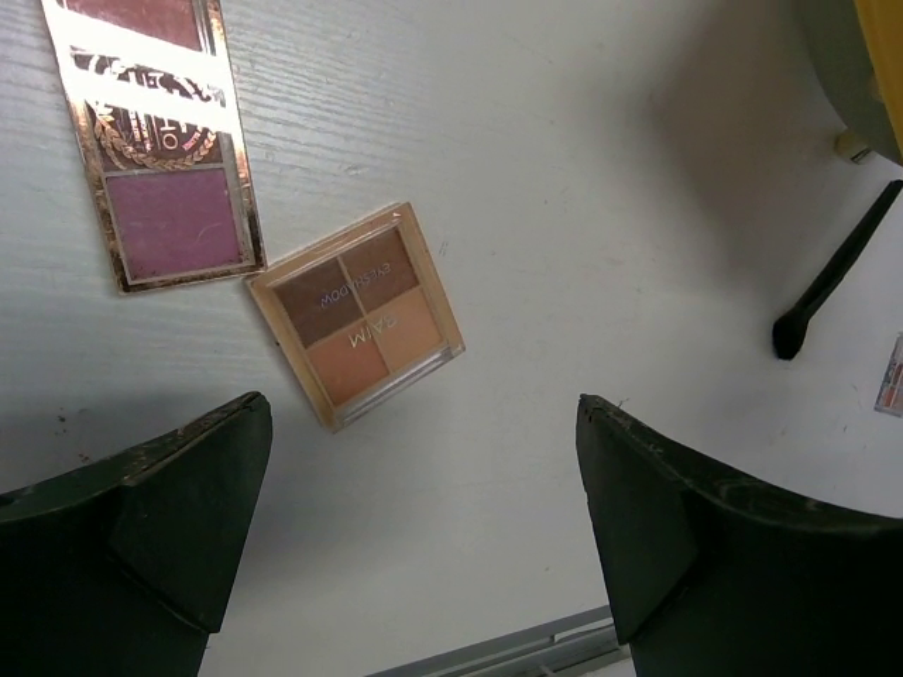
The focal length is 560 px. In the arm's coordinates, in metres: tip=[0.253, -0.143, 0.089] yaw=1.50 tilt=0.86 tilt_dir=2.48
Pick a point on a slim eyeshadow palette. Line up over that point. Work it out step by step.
Slim eyeshadow palette: pixel (356, 309)
Where the gripper would land: (321, 354)
Error right in the image ≈ 0.015 m
Error up in the image ≈ 0.017 m
Image right, in the arm's axes = (cos(yaw), sin(yaw)) = (cos(1.50), sin(1.50)) = (0.071, 0.997)
Image up, in the arm's axes = (-sin(yaw), cos(yaw)) = (-0.997, 0.071)
Move = error right · image right + error up · image up = 0.015 · (0.071, 0.997) + 0.017 · (-0.997, 0.071) = (-0.016, 0.016) m
Target = tip + move = (0.253, -0.143) + (-0.016, 0.016) = (0.237, -0.127) m
Distance to move = √((-0.016)² + 0.016²) = 0.023 m
Lined up before moving (within 0.02 m)? 0.023 ≥ 0.02, so no
